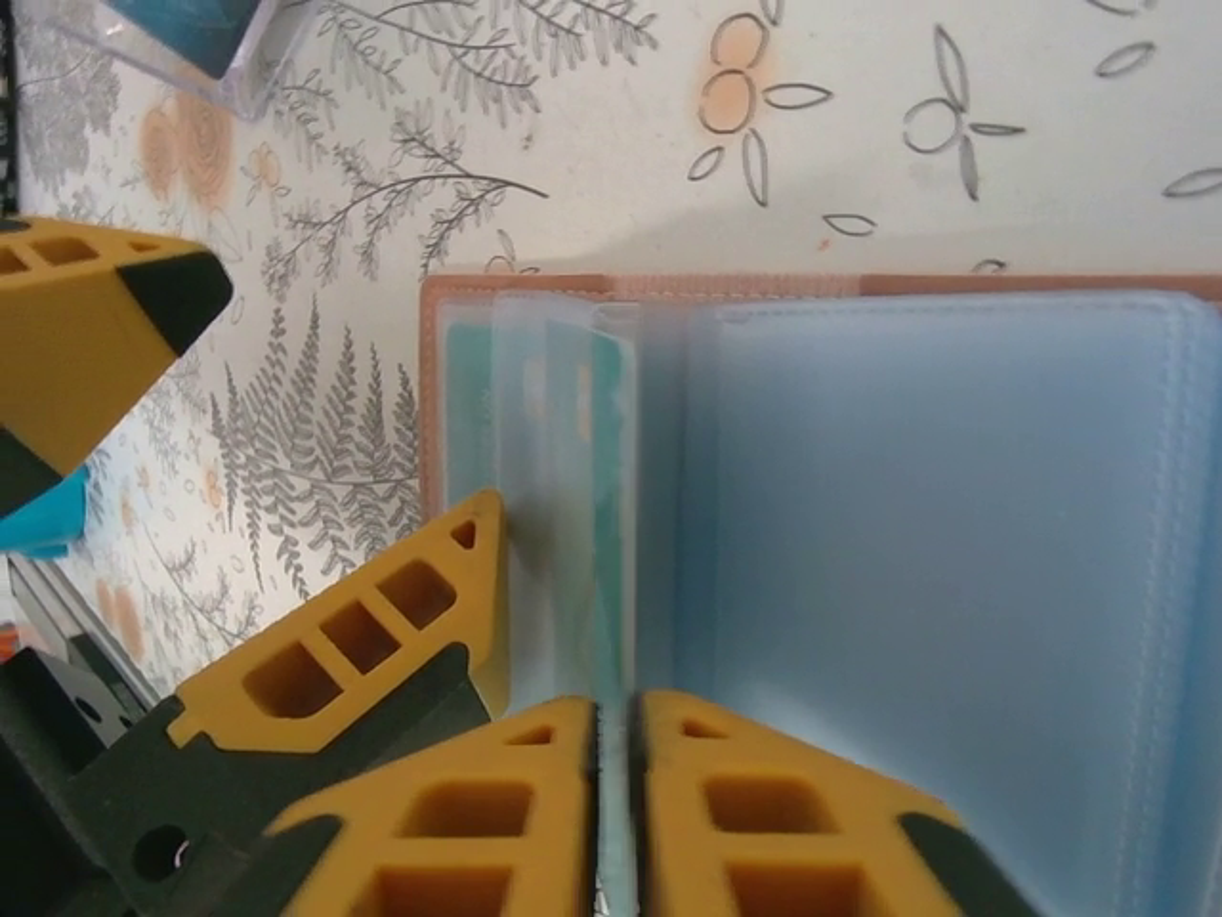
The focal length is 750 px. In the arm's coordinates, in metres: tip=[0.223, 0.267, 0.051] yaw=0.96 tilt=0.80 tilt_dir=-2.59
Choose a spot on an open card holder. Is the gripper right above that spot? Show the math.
Open card holder: pixel (917, 575)
Going straight down, the gripper lands at: (768, 646)
Gap right in the picture: about 0.023 m
Gap up in the picture: about 0.017 m
Picture right, in the arm's axes = (cos(yaw), sin(yaw)) = (cos(0.96), sin(0.96)) = (0.574, 0.819)
Picture up, in the arm's axes = (-sin(yaw), cos(yaw)) = (-0.819, 0.574)
Move = gap right * picture right + gap up * picture up = 0.023 * (0.574, 0.819) + 0.017 * (-0.819, 0.574) = (-0.001, 0.029) m
Goal = tip + move = (0.223, 0.267) + (-0.001, 0.029) = (0.222, 0.296) m
Length of the move = sqrt((-0.001)^2 + 0.029^2) = 0.029 m
Lined up (within 0.02 m)? 0.029 >= 0.02, so no
